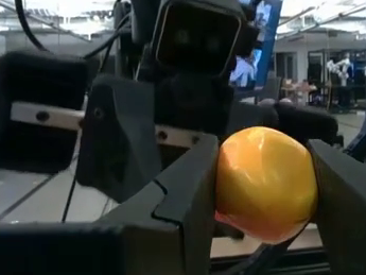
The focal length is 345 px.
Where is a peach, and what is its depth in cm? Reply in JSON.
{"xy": [266, 185], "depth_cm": 8.5}
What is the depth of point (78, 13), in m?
4.638
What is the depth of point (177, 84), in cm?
19.7
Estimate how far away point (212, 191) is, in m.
0.089
